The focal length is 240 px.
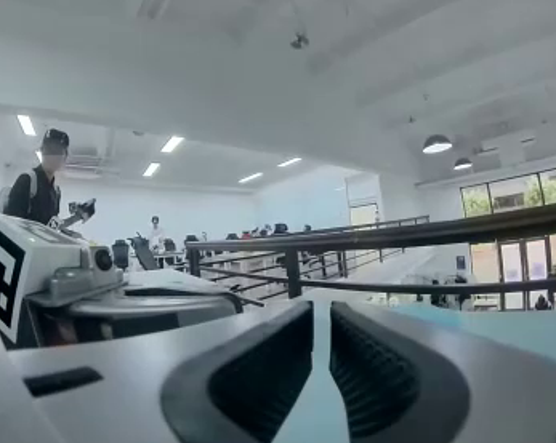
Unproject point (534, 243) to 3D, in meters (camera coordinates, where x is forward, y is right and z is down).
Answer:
(5.026, 7.750, 1.064)

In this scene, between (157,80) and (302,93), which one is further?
(302,93)

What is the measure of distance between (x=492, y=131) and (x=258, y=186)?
648.3 centimetres

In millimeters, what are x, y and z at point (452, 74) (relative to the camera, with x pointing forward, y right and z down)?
(3281, 3286, -2746)

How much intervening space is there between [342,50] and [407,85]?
1659 millimetres

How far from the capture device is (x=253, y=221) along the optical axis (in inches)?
270.36

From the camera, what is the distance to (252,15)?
238.4 cm

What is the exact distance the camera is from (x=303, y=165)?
568.7cm

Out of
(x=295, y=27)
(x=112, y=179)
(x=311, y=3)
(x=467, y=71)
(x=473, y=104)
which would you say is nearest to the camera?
(x=311, y=3)

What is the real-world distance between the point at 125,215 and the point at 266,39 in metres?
5.235

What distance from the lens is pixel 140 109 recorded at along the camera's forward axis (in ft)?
7.312

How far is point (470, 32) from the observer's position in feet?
7.600

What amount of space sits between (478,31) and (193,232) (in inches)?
293.04

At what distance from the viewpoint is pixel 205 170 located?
603.1cm

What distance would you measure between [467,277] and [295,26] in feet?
29.922

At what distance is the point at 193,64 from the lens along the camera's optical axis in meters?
2.514

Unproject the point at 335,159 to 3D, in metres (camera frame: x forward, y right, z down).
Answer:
(4.221, 1.052, -1.143)

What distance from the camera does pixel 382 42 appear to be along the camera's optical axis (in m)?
2.860

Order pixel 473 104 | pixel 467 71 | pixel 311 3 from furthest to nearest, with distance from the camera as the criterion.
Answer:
pixel 473 104
pixel 467 71
pixel 311 3

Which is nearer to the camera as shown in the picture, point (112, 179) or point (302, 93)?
point (302, 93)

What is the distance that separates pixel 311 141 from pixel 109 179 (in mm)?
5108

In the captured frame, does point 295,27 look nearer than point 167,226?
Yes

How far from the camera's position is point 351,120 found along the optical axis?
14.704 feet
